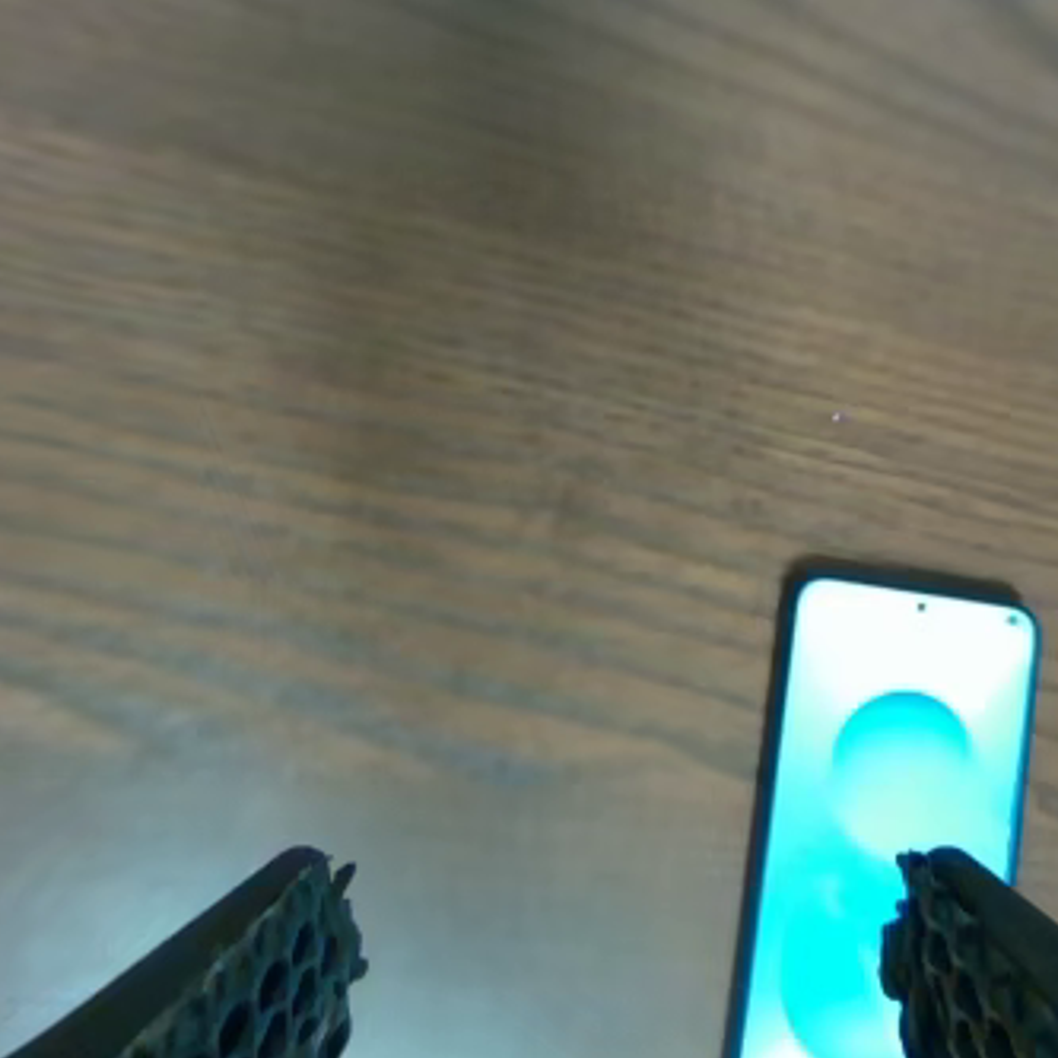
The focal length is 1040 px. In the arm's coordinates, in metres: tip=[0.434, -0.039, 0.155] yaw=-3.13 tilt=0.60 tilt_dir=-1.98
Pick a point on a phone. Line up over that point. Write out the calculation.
Phone: pixel (910, 649)
Where the gripper would land: (428, 736)
Offset right in the picture ≈ 0.124 m
Offset up in the picture ≈ 0.023 m
Picture right, in the arm's axes = (cos(yaw), sin(yaw)) = (cos(-3.13), sin(-3.13)) = (-1.000, -0.012)
Picture up, in the arm's axes = (-sin(yaw), cos(yaw)) = (0.012, -1.000)
Move = offset right · picture right + offset up · picture up = 0.124 · (-1.000, -0.012) + 0.023 · (0.012, -1.000) = (-0.124, -0.024) m
New position = tip + move = (0.434, -0.039) + (-0.124, -0.024) = (0.310, -0.063) m
Length of the move = √((-0.124)² + (-0.024)²) = 0.126 m
Already lined up (within 0.02 m)? 0.126 ≥ 0.02, so no
